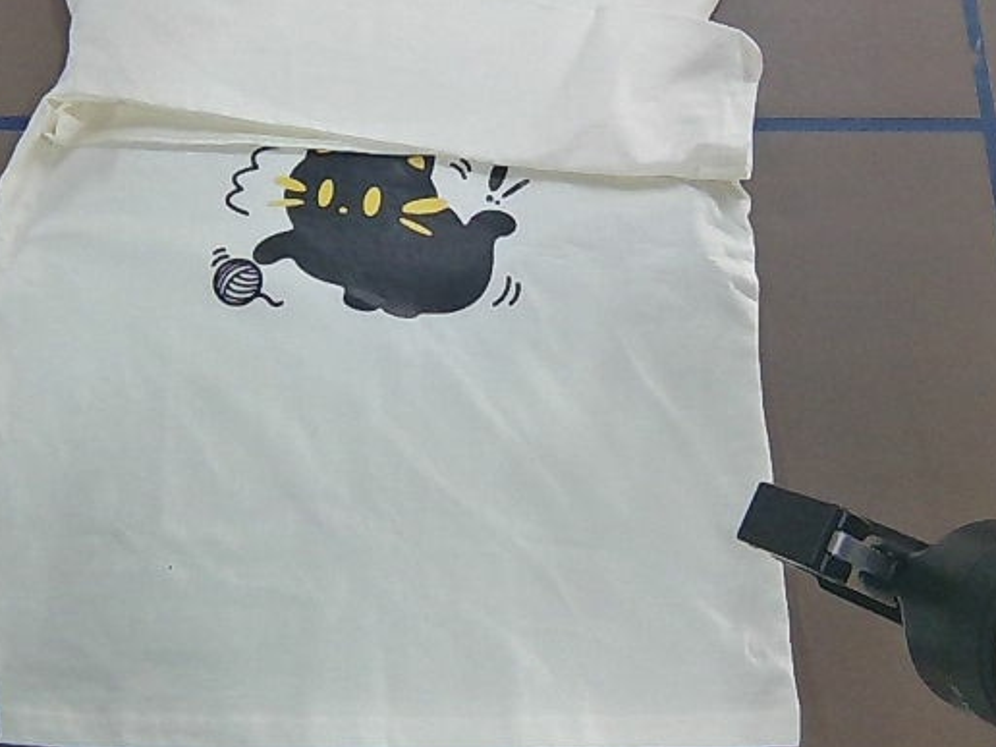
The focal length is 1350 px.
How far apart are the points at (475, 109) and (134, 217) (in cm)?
23.4
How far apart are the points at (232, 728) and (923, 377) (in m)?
0.468
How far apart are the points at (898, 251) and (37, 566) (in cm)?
56.9
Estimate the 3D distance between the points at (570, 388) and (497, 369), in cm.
4.7
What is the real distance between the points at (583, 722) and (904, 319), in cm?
32.4
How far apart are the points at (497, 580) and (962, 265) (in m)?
0.360
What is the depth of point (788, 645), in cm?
77.7
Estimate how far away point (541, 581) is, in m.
0.791
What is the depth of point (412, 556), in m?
0.795
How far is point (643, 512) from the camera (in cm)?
80.7
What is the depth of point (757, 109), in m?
0.898
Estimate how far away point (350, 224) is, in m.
0.869
